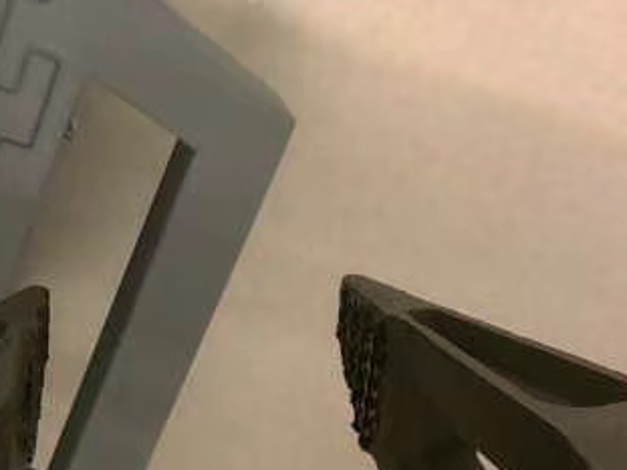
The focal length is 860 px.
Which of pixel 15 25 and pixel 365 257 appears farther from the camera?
pixel 365 257

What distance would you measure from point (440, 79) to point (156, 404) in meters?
0.122

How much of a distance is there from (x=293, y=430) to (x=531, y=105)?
4.75 inches

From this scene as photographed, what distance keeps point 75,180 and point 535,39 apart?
0.133 metres

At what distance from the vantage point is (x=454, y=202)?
26.0 centimetres

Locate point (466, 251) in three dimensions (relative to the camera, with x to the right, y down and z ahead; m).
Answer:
(0.043, 0.004, 0.265)

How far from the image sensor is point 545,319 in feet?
0.911

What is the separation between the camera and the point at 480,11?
9.49 inches

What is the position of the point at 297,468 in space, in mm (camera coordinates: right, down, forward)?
(-6, 74, 282)

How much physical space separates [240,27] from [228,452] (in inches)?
5.26

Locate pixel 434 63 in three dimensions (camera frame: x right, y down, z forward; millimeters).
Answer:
(32, -48, 244)

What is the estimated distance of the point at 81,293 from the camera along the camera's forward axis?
25.0 cm

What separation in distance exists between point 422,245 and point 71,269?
4.06 inches

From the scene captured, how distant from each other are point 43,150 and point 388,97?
0.119 metres

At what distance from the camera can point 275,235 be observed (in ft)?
0.832

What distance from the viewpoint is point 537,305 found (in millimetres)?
275

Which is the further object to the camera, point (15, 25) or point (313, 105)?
point (313, 105)

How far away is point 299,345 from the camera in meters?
0.268

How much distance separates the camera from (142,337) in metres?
0.174

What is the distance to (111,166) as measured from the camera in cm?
23.8

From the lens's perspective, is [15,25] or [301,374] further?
[301,374]
